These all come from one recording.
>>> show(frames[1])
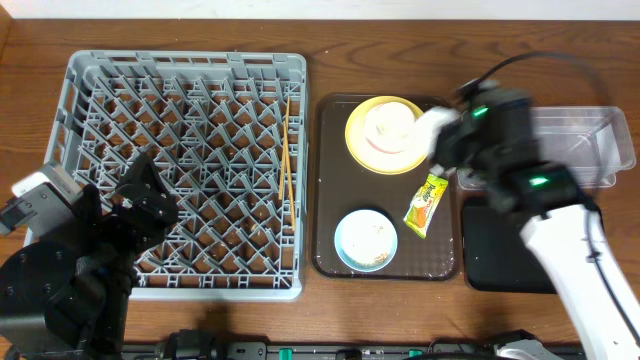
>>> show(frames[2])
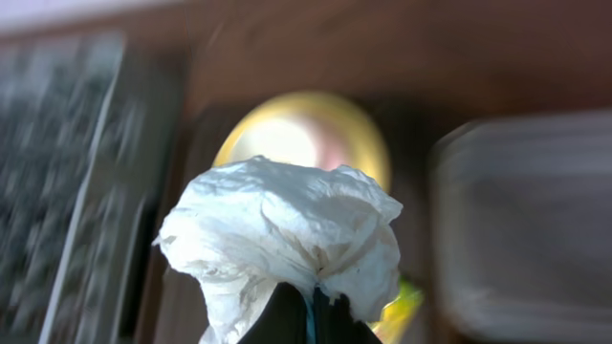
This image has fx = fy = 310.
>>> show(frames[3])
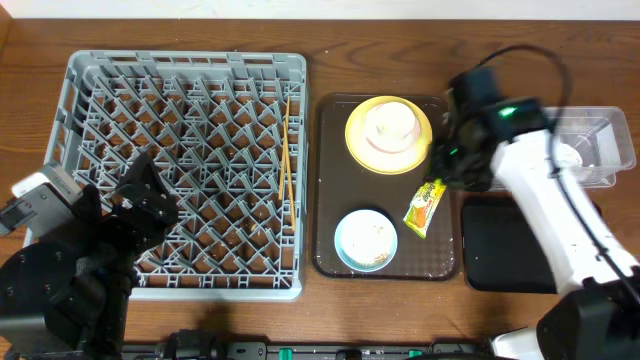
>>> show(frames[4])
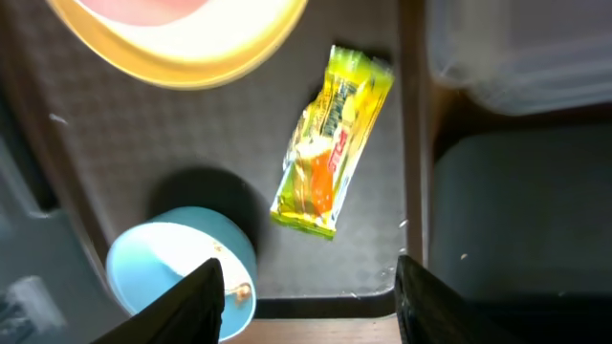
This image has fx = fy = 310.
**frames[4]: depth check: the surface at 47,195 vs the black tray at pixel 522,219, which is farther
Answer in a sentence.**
Of the surface at 47,195 and the black tray at pixel 522,219, the more distant from the viewpoint is the surface at 47,195.

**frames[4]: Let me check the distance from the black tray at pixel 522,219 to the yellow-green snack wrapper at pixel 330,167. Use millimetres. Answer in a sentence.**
The Euclidean distance from the black tray at pixel 522,219 to the yellow-green snack wrapper at pixel 330,167 measures 147 mm.

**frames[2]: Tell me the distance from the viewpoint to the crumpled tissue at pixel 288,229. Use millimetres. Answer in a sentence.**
The camera depth at the crumpled tissue at pixel 288,229 is 91 mm.

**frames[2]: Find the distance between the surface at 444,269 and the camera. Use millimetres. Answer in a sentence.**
In camera coordinates, the surface at 444,269 has a depth of 277 mm.

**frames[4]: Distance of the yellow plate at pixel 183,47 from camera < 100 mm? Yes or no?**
No.

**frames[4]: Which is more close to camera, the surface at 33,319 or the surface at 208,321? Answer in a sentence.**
Of the surface at 33,319 and the surface at 208,321, the shallower in depth is the surface at 208,321.

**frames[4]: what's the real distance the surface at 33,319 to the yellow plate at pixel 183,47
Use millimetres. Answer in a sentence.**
The surface at 33,319 and the yellow plate at pixel 183,47 are 247 mm apart.

